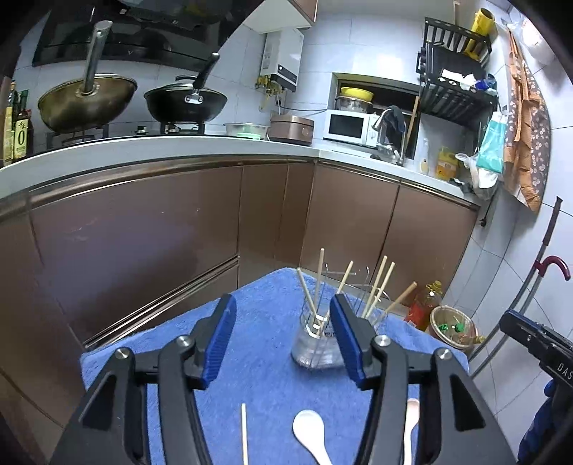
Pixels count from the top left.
Prompt: More than 60 centimeters between the camera and point (255,82)?
(A) No
(B) Yes
Response: B

Prompt: Looking at this photo, what's the depth of point (247,238)?
(A) 77.1 centimeters
(B) 126.8 centimeters
(C) 208.6 centimeters
(D) 343.1 centimeters
Response: A

Prompt: Quick one: depth of point (220,249)?
(A) 28.3 centimeters
(B) 99.0 centimeters
(C) 42.9 centimeters
(D) 65.2 centimeters
Response: D

Prompt: depth check: point (213,101) vs point (375,129), which is farther
(A) point (375,129)
(B) point (213,101)
Response: A

Prompt: distance from camera to point (384,77)?
(A) 171.6 centimeters
(B) 116.5 centimeters
(C) 252.6 centimeters
Response: B

Prompt: What's the distance to point (338,86) from the camera position?
(A) 73.7 centimeters
(B) 19.3 centimeters
(C) 37.7 centimeters
(D) 144.2 centimeters
Response: D

